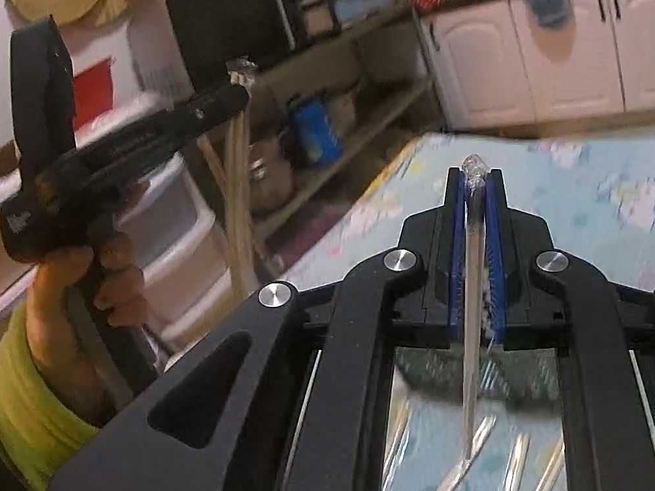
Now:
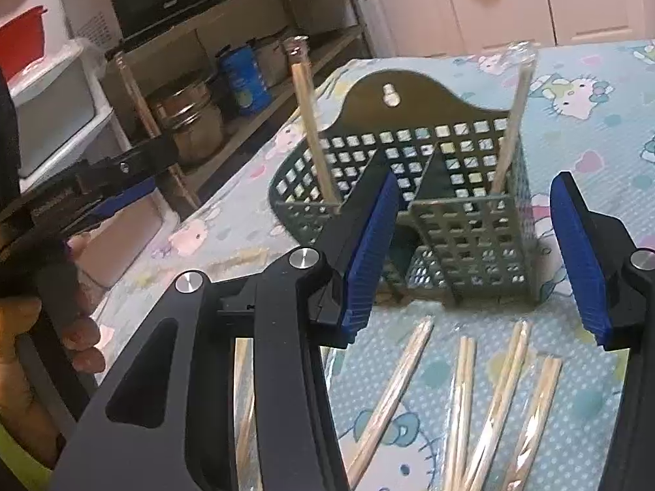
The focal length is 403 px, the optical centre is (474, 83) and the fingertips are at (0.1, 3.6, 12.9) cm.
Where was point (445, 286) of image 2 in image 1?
[508, 393]
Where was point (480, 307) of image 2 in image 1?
[536, 411]
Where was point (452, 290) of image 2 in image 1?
[513, 397]
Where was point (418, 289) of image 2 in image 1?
[484, 393]
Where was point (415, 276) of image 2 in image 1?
[482, 381]
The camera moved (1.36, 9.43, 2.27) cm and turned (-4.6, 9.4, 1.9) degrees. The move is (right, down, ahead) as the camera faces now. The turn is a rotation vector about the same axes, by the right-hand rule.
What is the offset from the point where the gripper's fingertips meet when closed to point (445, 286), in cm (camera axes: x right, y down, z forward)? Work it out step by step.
In image 1: (508, 393)
Lens distortion: too large to triangulate
Estimated depth ≈ 26.6 cm
Right of the camera ≈ -2.1 cm
Down from the camera ≈ 14.7 cm
Offset = (right, down, depth) − fingertips = (-2.1, 14.7, 26.6) − (0.1, 3.6, 12.9) = (-2.2, 11.1, 13.7) cm
If I closed now, would that point be between the fingertips? no
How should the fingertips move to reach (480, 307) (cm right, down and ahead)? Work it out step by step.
In image 1: (536, 411)
Lens distortion: too large to triangulate
Estimated depth ≈ 26.0 cm
Right of the camera ≈ 0.5 cm
Down from the camera ≈ 16.3 cm
Offset = (right, down, depth) − fingertips = (0.5, 16.3, 26.0) − (0.1, 3.6, 12.9) = (0.4, 12.7, 13.1) cm
If I closed now, would that point be between the fingertips? no
